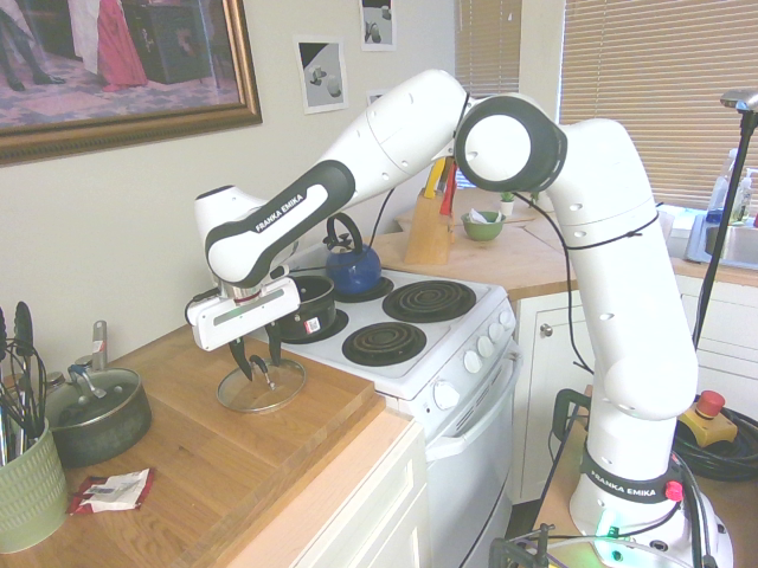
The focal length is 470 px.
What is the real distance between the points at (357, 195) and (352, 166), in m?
0.039
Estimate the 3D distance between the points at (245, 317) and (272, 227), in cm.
25.8
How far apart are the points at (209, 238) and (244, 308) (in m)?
0.192
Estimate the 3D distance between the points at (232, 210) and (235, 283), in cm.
14.0
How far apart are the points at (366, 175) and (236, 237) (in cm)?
19.8
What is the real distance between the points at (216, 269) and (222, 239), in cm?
4.6
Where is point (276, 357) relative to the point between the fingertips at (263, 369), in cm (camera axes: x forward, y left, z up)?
0.3, -2.4, 2.2
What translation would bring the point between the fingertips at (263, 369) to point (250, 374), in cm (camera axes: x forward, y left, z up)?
-2.9, 1.7, -0.3
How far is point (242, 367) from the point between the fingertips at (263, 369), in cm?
5.0
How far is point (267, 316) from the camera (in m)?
0.864
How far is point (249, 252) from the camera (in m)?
0.651
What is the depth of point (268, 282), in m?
0.831
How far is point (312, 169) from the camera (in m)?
0.614
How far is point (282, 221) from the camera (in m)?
0.631
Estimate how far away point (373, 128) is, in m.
0.607
